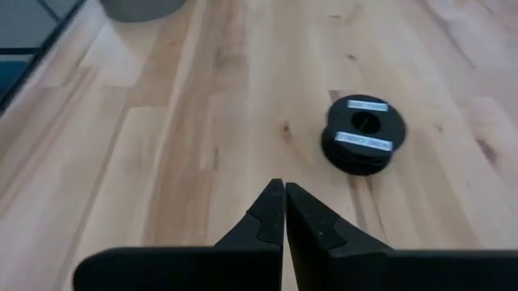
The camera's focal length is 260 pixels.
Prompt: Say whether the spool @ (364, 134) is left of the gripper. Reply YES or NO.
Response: NO

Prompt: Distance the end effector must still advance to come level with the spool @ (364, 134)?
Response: 0.107 metres

